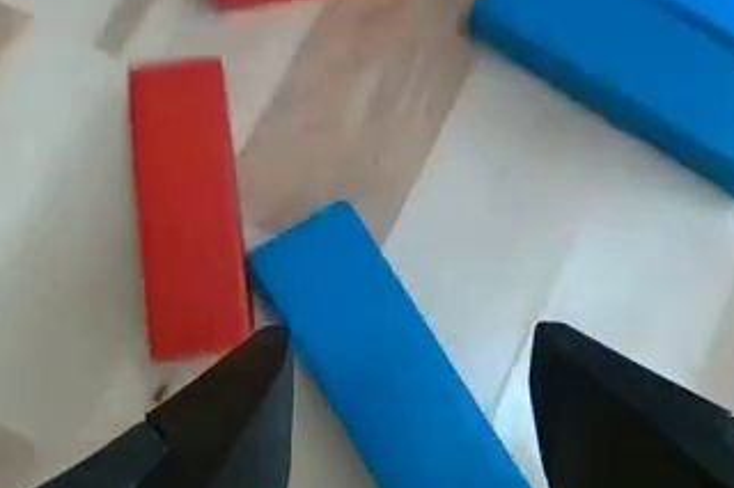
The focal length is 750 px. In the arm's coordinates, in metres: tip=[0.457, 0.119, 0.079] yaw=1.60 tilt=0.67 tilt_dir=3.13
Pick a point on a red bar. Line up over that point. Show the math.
Red bar: at (193, 255)
Where the gripper would land: (381, 401)
Gap right in the image ≈ -0.045 m
Gap up in the image ≈ 0.034 m
Image right, in the arm's axes = (cos(yaw), sin(yaw)) = (cos(1.60), sin(1.60)) = (-0.029, 1.000)
Image up, in the arm's axes = (-sin(yaw), cos(yaw)) = (-1.000, -0.029)
Move = gap right × image right + gap up × image up = -0.045 × (-0.029, 1.000) + 0.034 × (-1.000, -0.029) = (-0.033, -0.046) m
Goal = tip + move = (0.457, 0.119) + (-0.033, -0.046) = (0.424, 0.073) m
Distance to move = √((-0.033)² + (-0.046)²) = 0.057 m
Lined up to begin with (within 0.02 m)? 0.057 ≥ 0.02, so no
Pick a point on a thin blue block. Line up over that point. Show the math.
Thin blue block: at (569, 21)
Where the gripper would land: (381, 401)
Gap right in the image ≈ 0.051 m
Gap up in the image ≈ 0.099 m
Image right, in the arm's axes = (cos(yaw), sin(yaw)) = (cos(1.60), sin(1.60)) = (-0.029, 1.000)
Image up, in the arm's axes = (-sin(yaw), cos(yaw)) = (-1.000, -0.029)
Move = gap right × image right + gap up × image up = 0.051 × (-0.029, 1.000) + 0.099 × (-1.000, -0.029) = (-0.100, 0.048) m
Goal = tip + move = (0.457, 0.119) + (-0.100, 0.048) = (0.357, 0.167) m
Distance to move = √((-0.100)² + 0.048²) = 0.111 m
Lined up to begin with (within 0.02 m)? 0.111 ≥ 0.02, so no
